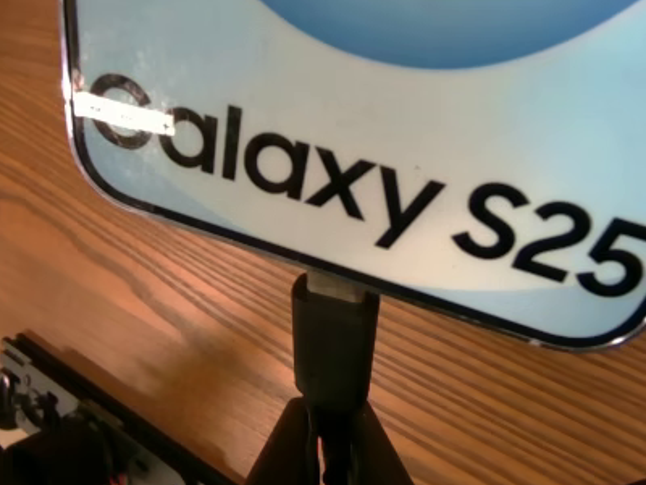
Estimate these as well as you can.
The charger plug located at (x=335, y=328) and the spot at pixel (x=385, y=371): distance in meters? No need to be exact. 0.26 metres.
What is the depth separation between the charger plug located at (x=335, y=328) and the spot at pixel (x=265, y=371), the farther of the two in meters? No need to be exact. 0.30 metres.
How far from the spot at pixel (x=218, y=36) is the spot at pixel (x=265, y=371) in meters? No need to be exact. 0.35 metres.
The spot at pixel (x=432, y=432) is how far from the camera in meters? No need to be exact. 0.32 metres.
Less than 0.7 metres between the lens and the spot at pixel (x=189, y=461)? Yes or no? Yes.
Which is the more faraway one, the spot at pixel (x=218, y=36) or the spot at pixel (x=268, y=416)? The spot at pixel (x=268, y=416).
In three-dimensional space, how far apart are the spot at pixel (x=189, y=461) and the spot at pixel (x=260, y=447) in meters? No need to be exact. 0.06 metres.
